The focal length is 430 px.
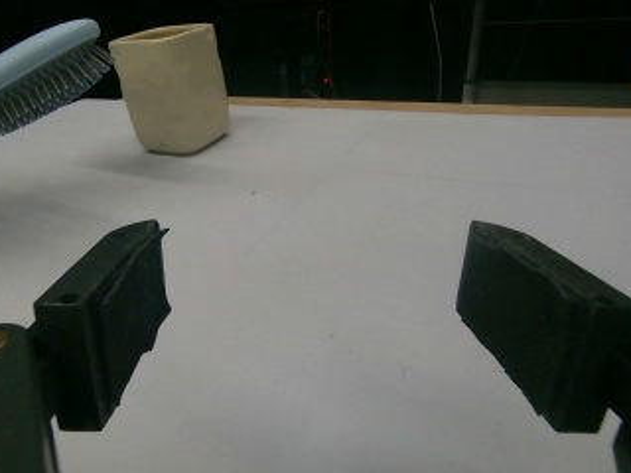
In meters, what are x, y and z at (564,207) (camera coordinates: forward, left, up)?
(0.279, -0.154, 0.018)

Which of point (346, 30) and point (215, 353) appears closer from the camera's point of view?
point (215, 353)

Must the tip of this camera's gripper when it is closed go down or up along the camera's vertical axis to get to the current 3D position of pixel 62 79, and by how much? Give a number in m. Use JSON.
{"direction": "up", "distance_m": 0.113}

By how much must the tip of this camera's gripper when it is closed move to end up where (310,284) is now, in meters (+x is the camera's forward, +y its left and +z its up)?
(0.120, 0.002, -0.020)

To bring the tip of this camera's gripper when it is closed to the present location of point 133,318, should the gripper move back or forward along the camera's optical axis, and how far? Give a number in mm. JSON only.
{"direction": "back", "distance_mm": 35}

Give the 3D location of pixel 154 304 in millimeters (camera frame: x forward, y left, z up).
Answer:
(90, 35, -15)

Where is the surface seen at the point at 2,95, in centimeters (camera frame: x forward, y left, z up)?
(26.3, 20.6, 9.3)

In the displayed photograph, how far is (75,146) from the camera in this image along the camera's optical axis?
18.44 inches

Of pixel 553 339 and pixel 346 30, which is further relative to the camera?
pixel 346 30

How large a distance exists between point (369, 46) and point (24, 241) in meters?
1.698

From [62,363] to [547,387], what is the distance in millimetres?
81

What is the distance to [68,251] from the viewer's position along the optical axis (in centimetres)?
28.1

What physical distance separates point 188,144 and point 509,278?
0.367 metres

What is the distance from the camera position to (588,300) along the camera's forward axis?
71 millimetres

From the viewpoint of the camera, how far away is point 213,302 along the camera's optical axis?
0.742ft

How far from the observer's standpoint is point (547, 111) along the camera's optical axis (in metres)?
0.468

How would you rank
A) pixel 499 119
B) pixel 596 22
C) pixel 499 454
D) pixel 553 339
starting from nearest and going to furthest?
pixel 553 339 < pixel 499 454 < pixel 499 119 < pixel 596 22

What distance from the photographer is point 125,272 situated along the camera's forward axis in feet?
0.246

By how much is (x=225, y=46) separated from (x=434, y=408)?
188.4 cm

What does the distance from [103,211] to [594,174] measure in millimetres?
361

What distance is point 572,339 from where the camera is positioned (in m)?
0.073

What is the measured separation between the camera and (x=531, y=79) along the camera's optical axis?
154.5 centimetres

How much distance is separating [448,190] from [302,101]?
0.336 m

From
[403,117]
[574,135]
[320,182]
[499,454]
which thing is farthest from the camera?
[403,117]

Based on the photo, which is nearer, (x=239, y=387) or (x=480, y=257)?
(x=480, y=257)

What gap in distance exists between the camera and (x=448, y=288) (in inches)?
8.77

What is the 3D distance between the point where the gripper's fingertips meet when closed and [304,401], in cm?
8.4
